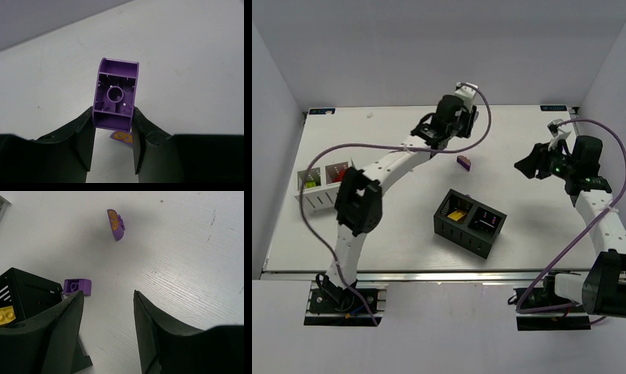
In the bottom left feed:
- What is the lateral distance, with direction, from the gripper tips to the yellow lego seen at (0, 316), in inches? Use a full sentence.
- Laterally, the yellow lego seen at (0, 316) lies away from the gripper tips by 7.7 in to the left.
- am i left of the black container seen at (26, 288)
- No.
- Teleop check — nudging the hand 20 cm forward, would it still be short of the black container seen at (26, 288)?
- No.
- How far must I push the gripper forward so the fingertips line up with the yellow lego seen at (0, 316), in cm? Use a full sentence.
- Only counting the approach direction, the yellow lego seen at (0, 316) is forward of the fingertip plane by 5.2 cm.
